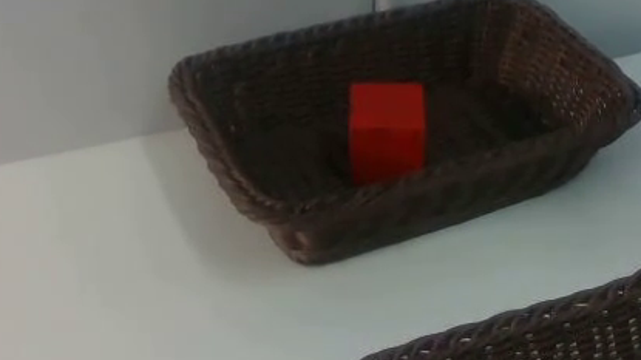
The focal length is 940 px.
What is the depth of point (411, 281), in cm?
60.4
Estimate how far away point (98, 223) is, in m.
0.63
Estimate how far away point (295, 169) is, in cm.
65.7
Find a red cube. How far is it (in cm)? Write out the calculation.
Location: (385, 110)
Endpoints: (349, 134), (425, 134)
Size in pixels = 425 - 349 = 76 px
Physical size ~ 4.9 cm
Depth = focal length * physical size / size in pixels = 940 * 4.9 / 76 = 60.6 cm
